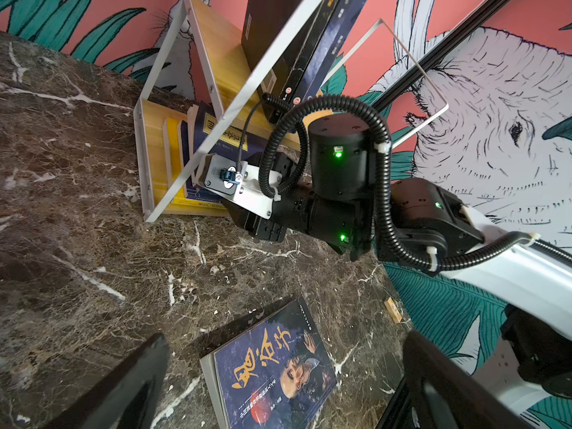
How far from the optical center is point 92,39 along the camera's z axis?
38.4 cm

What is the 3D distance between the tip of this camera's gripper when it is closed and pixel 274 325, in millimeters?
307

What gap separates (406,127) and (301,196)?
735 mm

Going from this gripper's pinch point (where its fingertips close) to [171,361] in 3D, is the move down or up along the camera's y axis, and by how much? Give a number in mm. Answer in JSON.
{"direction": "down", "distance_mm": 114}

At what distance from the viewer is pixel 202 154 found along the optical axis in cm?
25.5

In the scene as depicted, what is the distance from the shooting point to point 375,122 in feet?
0.58

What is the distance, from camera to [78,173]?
309 millimetres

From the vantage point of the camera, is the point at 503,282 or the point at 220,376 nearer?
the point at 503,282

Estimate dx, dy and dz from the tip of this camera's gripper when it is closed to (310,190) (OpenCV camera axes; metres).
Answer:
(0.029, -0.074, 0.175)

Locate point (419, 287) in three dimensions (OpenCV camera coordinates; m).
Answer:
(0.442, 0.226, 0.808)

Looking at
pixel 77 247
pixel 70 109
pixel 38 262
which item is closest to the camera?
pixel 38 262

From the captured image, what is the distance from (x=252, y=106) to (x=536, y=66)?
80.9 cm

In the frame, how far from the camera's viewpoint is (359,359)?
51.3 cm

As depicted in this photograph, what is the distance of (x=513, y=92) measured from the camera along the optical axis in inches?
25.55

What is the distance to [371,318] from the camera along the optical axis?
0.61 meters

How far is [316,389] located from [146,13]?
2.084 ft

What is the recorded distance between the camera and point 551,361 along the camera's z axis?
0.28 metres

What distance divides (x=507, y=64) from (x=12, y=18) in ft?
3.46

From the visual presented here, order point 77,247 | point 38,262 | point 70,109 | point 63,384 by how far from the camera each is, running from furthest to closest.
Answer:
1. point 70,109
2. point 77,247
3. point 38,262
4. point 63,384

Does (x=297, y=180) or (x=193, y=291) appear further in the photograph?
(x=193, y=291)

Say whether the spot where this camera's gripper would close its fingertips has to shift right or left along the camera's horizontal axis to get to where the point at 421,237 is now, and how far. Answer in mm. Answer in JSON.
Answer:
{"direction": "right", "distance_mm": 119}

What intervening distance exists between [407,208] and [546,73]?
2.438 feet

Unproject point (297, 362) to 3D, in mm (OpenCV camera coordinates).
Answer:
(19, 218, 387)

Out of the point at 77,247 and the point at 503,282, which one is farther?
the point at 77,247

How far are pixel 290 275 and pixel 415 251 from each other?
306mm

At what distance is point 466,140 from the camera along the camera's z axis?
718mm

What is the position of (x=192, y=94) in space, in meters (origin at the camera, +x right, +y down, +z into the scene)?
(-0.215, -0.260, 0.546)
